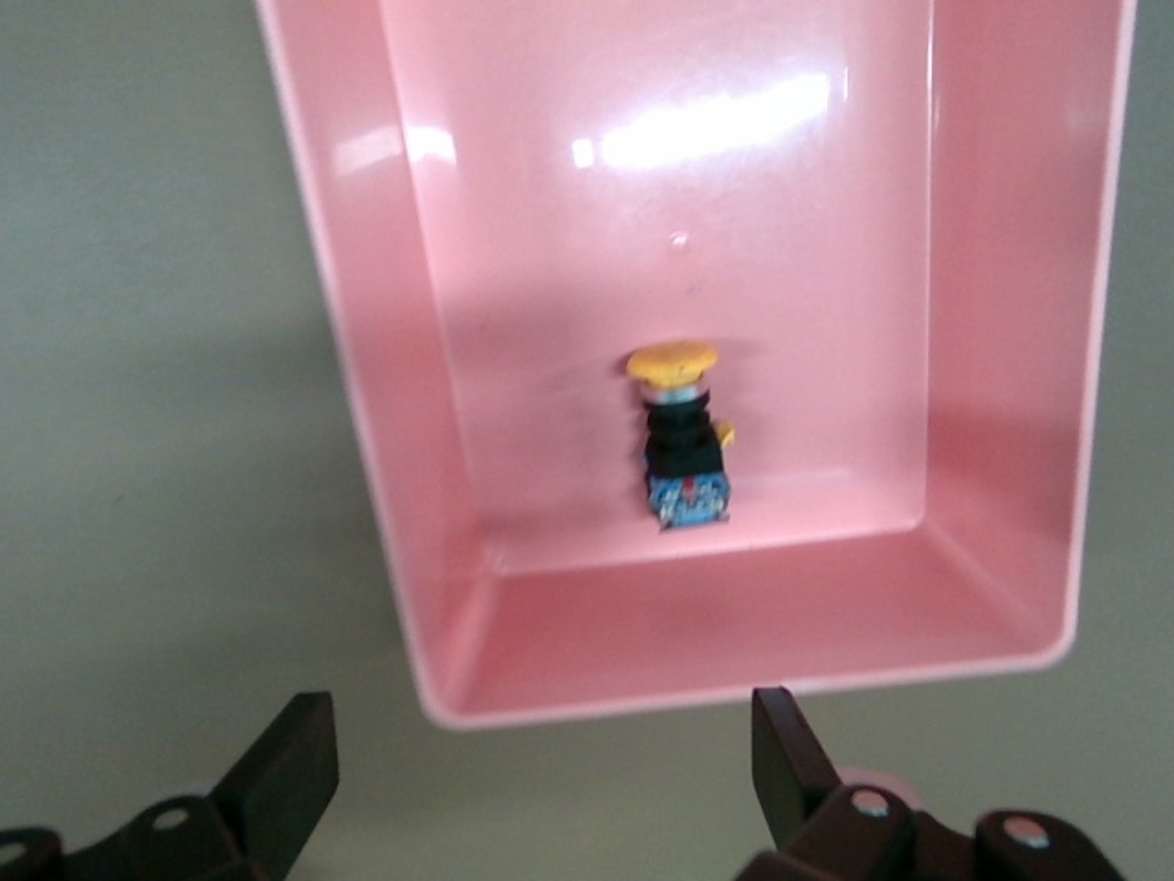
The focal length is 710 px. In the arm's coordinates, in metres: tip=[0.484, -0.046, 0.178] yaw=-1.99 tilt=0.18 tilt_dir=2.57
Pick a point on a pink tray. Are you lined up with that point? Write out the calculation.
Pink tray: pixel (853, 193)
Where the gripper would land: (574, 454)
Offset right in the picture ~ 0.122 m
Offset up in the picture ~ 0.117 m
Picture right, in the arm's axes = (cos(yaw), sin(yaw)) = (cos(-1.99), sin(-1.99)) = (-0.407, -0.913)
Picture up, in the arm's axes = (-sin(yaw), cos(yaw)) = (0.913, -0.407)
Move = offset right * picture right + offset up * picture up = 0.122 * (-0.407, -0.913) + 0.117 * (0.913, -0.407) = (0.057, -0.159) m
Goal = tip + move = (0.484, -0.046) + (0.057, -0.159) = (0.541, -0.205) m
Distance to move = sqrt(0.057**2 + (-0.159)**2) = 0.169 m
Lined up (within 0.02 m)? 0.169 >= 0.02, so no
